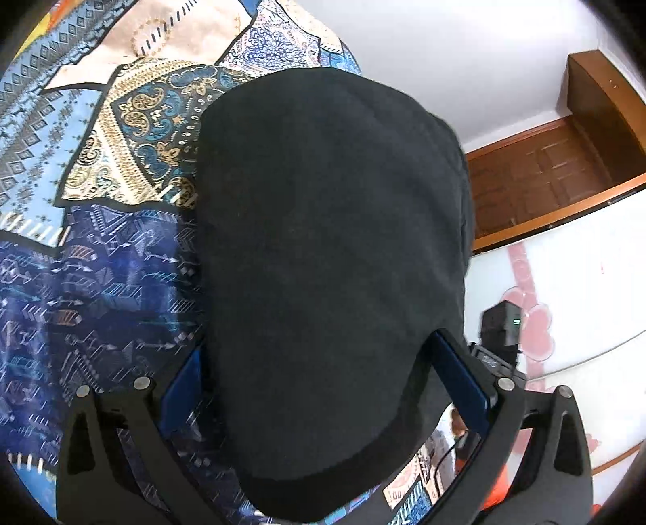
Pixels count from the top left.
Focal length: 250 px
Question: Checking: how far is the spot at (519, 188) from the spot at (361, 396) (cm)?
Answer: 205.7 centimetres

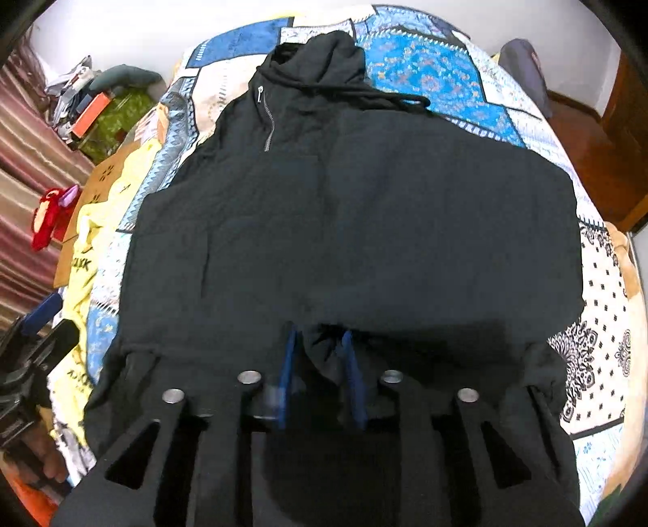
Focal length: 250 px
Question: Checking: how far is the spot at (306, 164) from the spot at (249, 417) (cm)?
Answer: 19.2 centimetres

